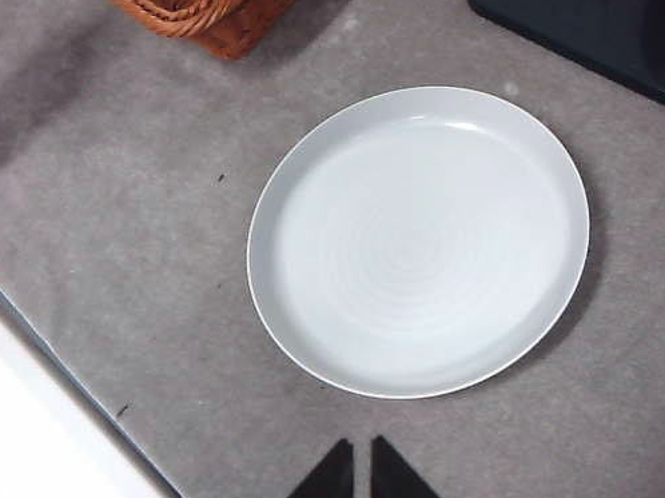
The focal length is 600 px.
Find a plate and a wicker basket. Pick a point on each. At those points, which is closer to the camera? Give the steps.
Plate: at (418, 238), depth ≈ 33.8 cm
Wicker basket: at (225, 22), depth ≈ 38.4 cm
Comparison: 33.8 < 38.4
Answer: plate
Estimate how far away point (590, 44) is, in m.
0.348
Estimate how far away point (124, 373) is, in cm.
36.1
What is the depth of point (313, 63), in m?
0.406
